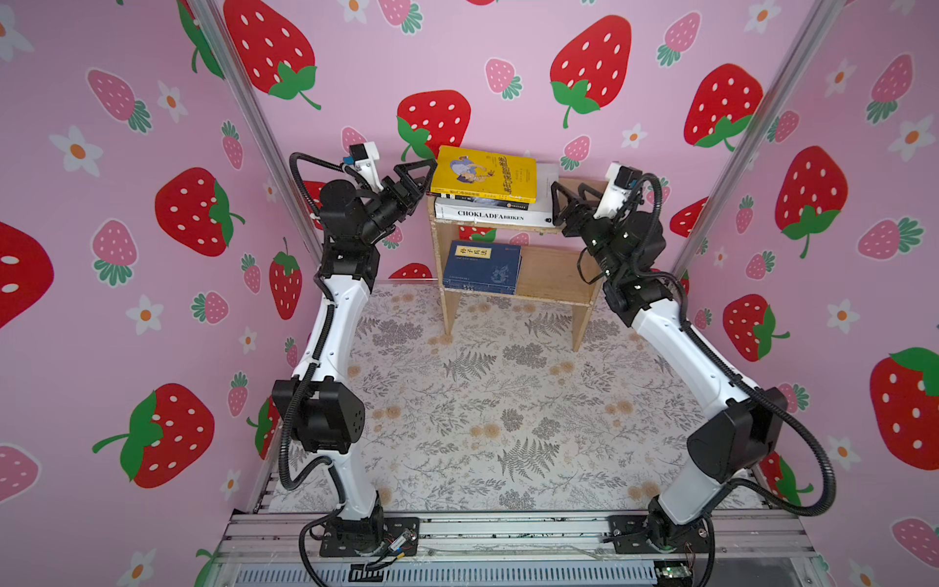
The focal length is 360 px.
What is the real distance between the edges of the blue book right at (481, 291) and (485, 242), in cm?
14.0
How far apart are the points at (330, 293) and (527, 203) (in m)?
0.410
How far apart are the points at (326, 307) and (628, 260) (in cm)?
47.7
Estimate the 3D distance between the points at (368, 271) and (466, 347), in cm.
52.1
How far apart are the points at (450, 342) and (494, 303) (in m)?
0.209
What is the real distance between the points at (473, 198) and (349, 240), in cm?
26.1
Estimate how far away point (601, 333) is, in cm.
110.7
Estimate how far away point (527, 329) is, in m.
1.115
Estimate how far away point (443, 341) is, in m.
1.086
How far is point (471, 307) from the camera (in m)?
1.178
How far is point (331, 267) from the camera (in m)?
0.581
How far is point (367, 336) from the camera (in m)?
1.101
